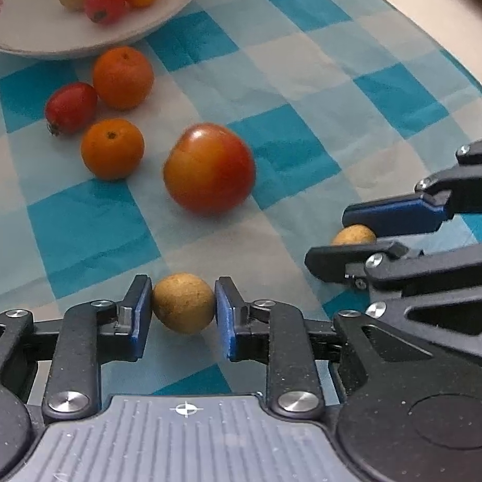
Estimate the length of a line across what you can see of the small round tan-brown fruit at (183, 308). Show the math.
Physical span ≈ 2.3 cm
Edges: (183, 273), (183, 333)
Span in pixels = 333 - 273 = 60 px
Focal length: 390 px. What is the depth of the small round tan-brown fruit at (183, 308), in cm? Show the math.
Distance = focal length × physical span / span in pixels = 390 × 2.3 / 60 = 14.9 cm
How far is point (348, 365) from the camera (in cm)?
7.9
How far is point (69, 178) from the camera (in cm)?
20.7
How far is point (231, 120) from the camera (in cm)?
22.6
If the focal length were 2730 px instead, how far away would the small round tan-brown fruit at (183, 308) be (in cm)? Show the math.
Distance = focal length × physical span / span in pixels = 2730 × 2.3 / 60 = 104.6 cm
